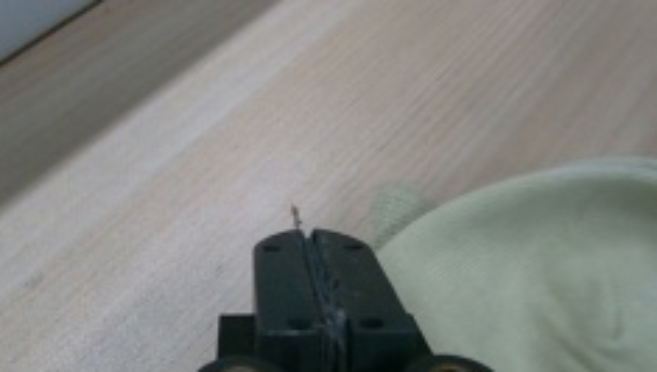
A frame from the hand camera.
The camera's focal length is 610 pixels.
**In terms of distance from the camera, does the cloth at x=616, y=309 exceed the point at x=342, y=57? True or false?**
false

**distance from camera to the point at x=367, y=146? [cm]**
approximately 15 cm

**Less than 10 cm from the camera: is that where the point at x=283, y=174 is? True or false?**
false

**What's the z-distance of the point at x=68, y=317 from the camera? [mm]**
approximately 115 mm

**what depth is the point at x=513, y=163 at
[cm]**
approximately 16 cm

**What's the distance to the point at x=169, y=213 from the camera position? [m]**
approximately 0.13 m

